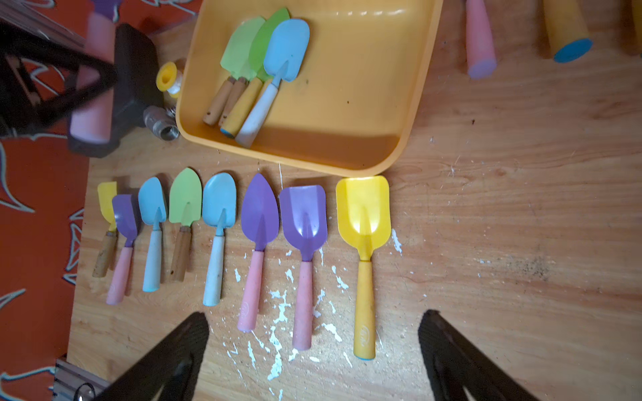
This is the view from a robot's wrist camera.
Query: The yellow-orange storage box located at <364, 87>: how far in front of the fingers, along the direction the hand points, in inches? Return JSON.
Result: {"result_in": 11.5}
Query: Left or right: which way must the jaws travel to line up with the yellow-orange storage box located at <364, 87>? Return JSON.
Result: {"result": "right"}
